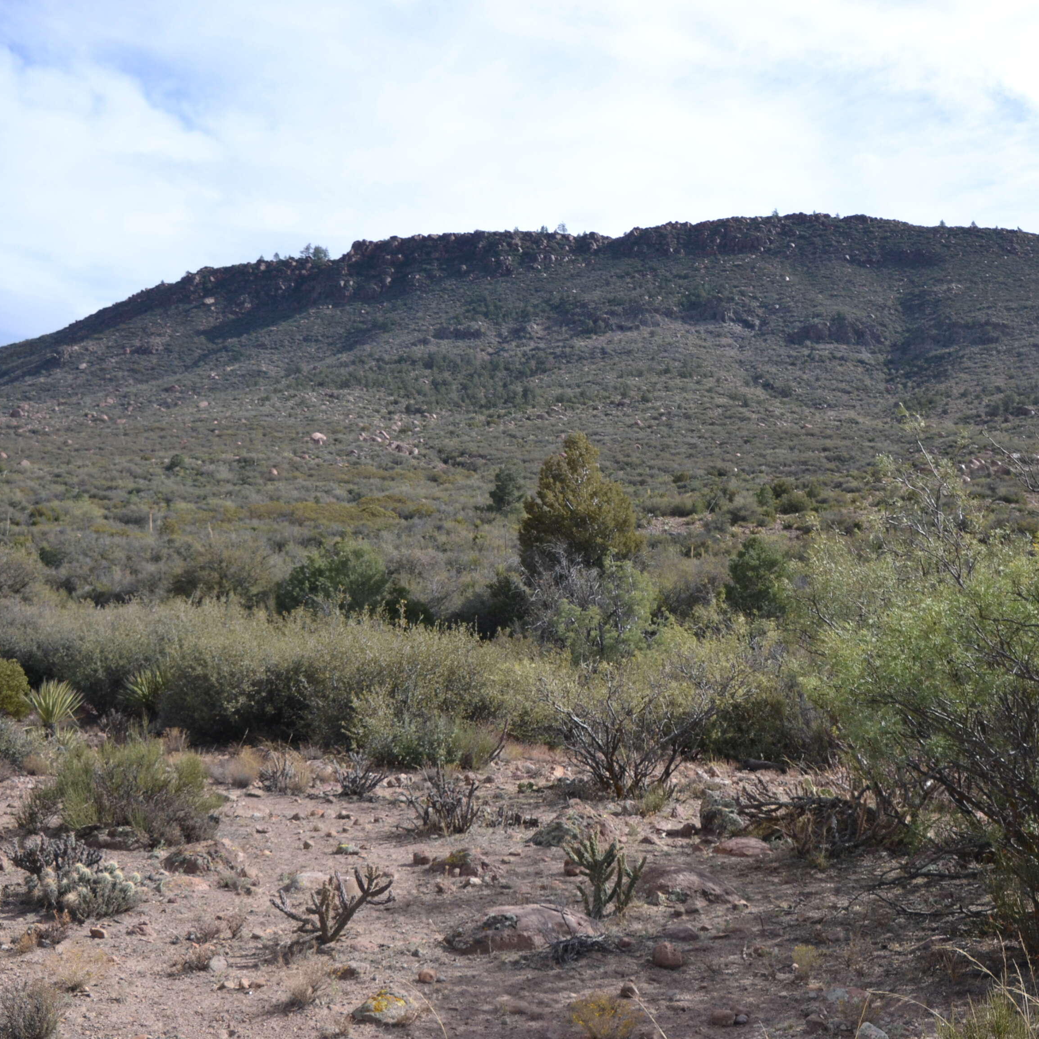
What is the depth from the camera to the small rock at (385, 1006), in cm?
438.3
